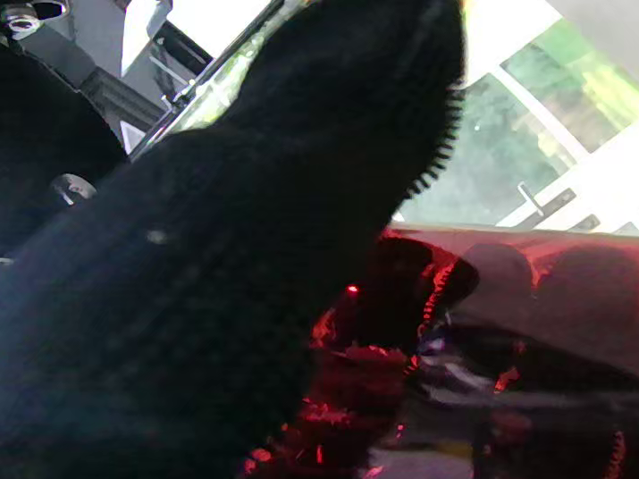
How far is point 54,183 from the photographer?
14.8cm

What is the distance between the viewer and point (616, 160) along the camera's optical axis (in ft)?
1.639

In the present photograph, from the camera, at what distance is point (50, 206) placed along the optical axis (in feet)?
0.475

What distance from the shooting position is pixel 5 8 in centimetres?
14.4

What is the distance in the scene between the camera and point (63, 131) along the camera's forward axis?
0.505 ft

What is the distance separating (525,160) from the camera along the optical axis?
0.566 meters

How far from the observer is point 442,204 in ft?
2.025

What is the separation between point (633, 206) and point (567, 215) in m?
0.062

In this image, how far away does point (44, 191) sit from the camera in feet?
0.476

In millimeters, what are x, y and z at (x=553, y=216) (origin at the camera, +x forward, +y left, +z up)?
(524, -258, 25)

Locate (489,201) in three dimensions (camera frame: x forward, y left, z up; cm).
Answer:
(57.8, -20.5, 4.5)

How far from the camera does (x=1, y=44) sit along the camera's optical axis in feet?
0.489

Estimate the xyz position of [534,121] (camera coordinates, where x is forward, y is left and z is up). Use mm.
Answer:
(573, -256, 138)

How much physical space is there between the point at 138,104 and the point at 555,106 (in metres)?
4.213
